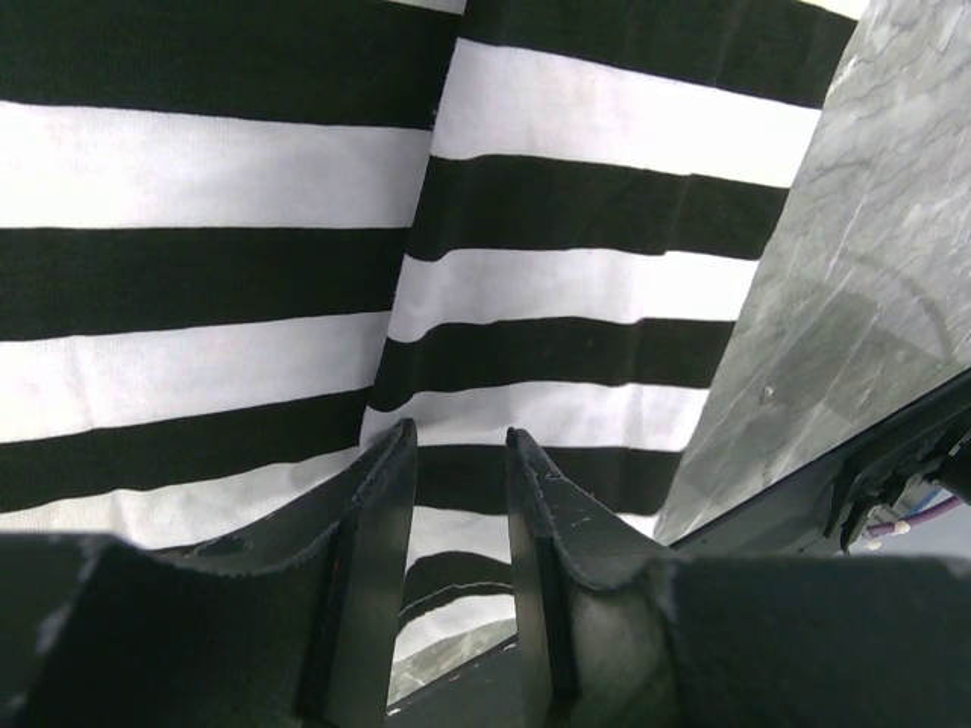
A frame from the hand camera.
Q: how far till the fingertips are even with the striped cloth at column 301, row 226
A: 0.9 cm
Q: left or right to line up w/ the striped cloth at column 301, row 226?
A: left
